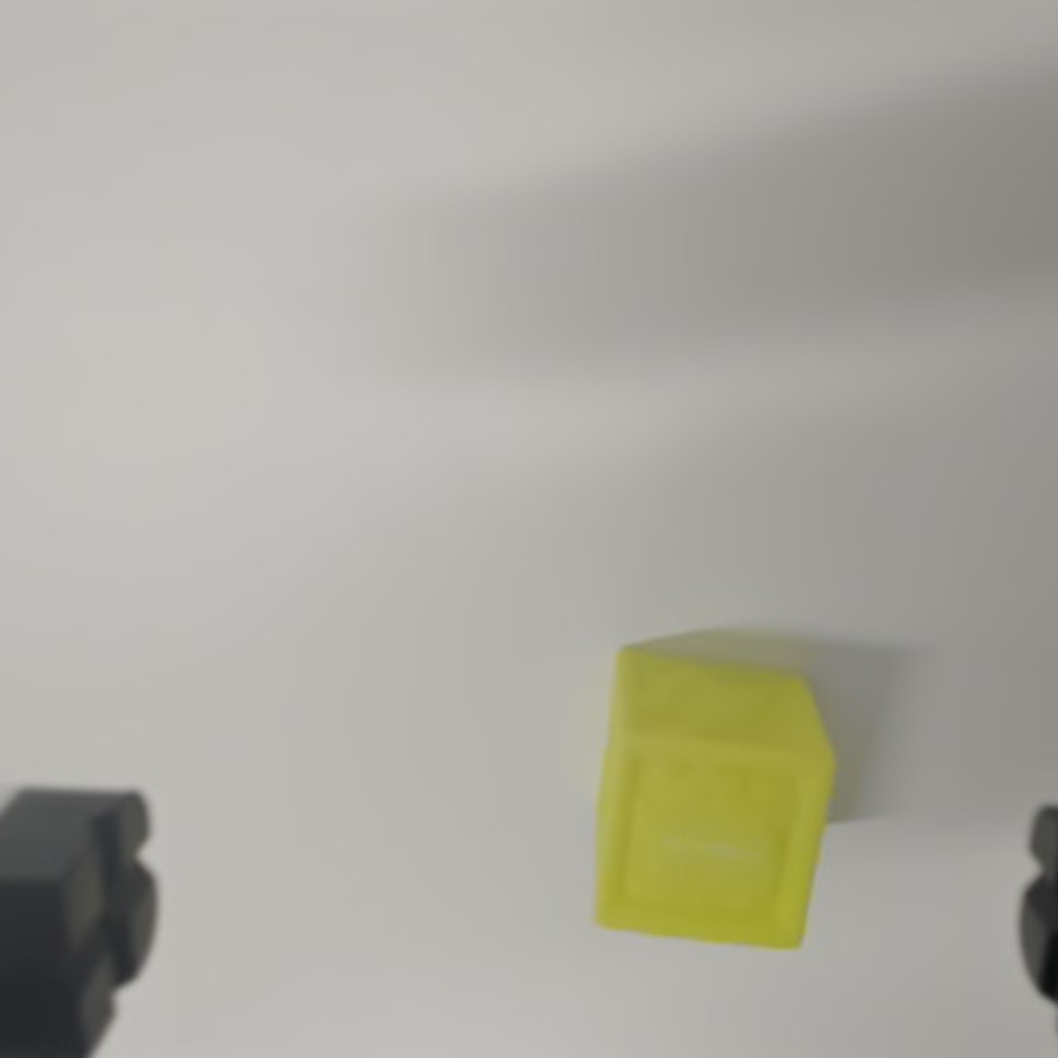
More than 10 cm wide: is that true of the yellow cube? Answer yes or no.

no

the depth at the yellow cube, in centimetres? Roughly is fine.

28 cm

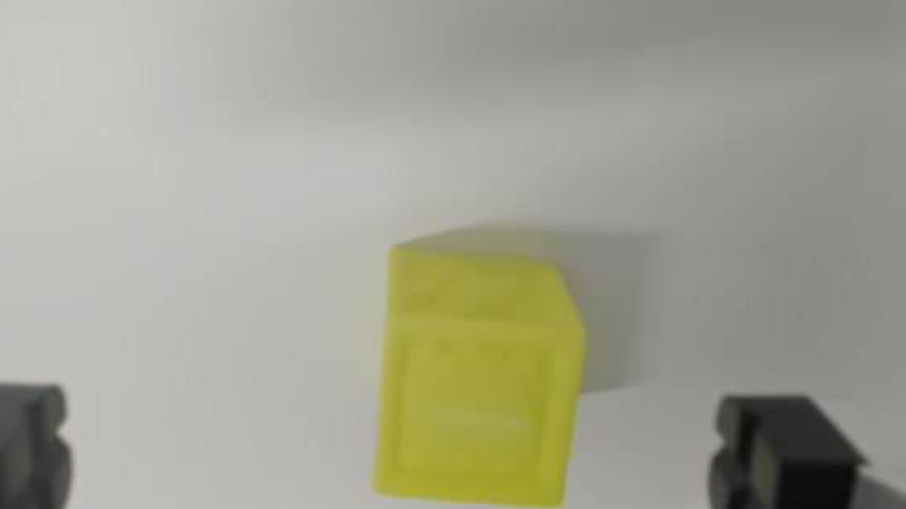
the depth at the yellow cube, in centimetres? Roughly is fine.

22 cm

